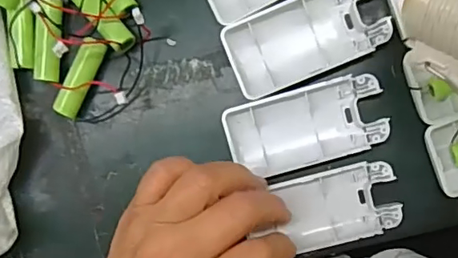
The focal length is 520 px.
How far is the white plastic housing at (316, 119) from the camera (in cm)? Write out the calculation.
Edge pixels: (225, 135), (381, 90)
Real span ≈ 9.8 cm
Apparent span = sqrt((381 - 225)^2 + (135 - 90)^2) = 162 px
Distance = focal length * real span / apparent span = 520 * 9.8 / 162 = 31.5 cm
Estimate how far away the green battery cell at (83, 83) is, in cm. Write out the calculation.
Edge pixels: (98, 38), (62, 116)
Real span ≈ 5.2 cm
Apparent span = sqrt((98 - 62)^2 + (116 - 38)^2) = 86 px
Distance = focal length * real span / apparent span = 520 * 5.2 / 86 = 31.4 cm
